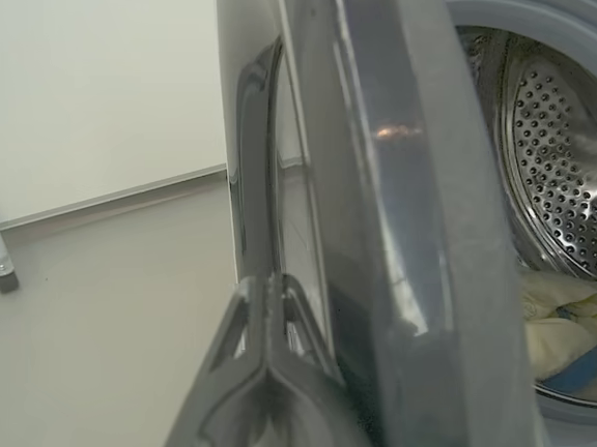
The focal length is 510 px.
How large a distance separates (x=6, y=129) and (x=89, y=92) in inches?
7.44

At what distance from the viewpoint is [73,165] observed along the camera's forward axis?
1.15 meters

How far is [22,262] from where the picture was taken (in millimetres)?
1073

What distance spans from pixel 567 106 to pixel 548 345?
27.0cm

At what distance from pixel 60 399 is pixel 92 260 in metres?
0.38

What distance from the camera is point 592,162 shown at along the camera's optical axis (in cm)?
59.1

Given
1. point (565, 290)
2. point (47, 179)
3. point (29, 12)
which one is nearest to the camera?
point (565, 290)

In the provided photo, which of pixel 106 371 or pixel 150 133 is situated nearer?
pixel 106 371

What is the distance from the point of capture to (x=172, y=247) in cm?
113.7

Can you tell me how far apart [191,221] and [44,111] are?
0.41 m

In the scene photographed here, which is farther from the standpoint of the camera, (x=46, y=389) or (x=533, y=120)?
(x=46, y=389)

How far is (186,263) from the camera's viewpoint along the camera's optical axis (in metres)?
1.09

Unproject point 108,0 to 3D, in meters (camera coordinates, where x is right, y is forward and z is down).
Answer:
(-0.392, 1.028, -0.460)

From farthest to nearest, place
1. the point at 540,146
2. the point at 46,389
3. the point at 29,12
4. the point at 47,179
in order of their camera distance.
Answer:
the point at 47,179
the point at 29,12
the point at 46,389
the point at 540,146

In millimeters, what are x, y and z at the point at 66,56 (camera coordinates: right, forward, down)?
(-483, 1037, -349)

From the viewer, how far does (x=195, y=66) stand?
119.1 cm

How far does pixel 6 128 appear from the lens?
1042mm

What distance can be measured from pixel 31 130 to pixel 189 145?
14.33 inches

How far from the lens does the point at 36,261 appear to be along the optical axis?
3.548 ft

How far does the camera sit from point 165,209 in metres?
1.29

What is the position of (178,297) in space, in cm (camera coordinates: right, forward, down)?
(-23.5, 98.9, 14.5)

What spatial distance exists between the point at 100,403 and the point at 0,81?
0.68m
